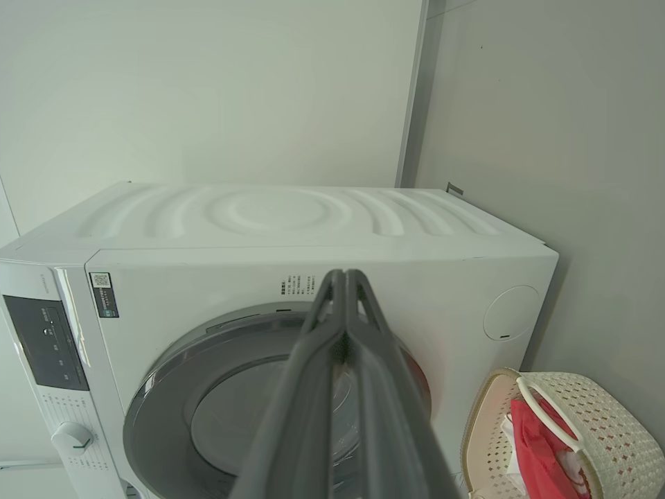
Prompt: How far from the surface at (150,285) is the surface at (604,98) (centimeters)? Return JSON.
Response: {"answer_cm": 57.1}

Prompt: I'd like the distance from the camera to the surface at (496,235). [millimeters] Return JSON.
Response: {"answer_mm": 483}

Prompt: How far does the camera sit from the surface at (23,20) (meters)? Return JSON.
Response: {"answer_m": 0.664}

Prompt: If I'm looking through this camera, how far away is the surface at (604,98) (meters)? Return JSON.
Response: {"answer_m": 0.408}

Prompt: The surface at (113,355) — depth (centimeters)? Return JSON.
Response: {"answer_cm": 38.3}

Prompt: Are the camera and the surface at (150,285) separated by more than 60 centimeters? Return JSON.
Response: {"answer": false}

